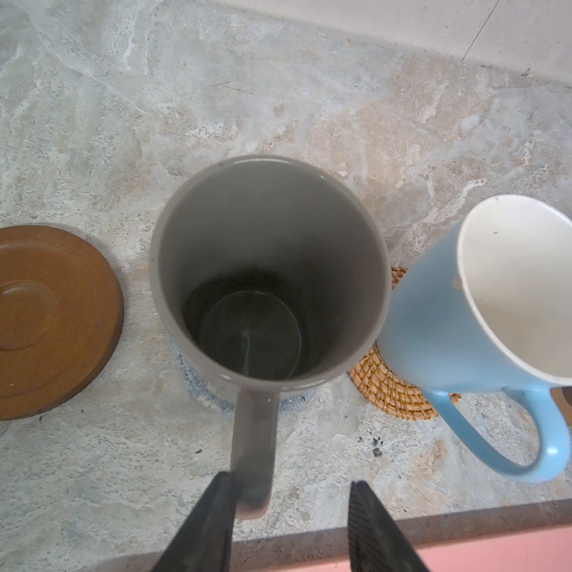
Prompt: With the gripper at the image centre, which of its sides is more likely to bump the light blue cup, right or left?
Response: right

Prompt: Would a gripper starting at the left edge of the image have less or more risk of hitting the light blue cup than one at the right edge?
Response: less

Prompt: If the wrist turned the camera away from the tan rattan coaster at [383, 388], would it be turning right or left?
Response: left

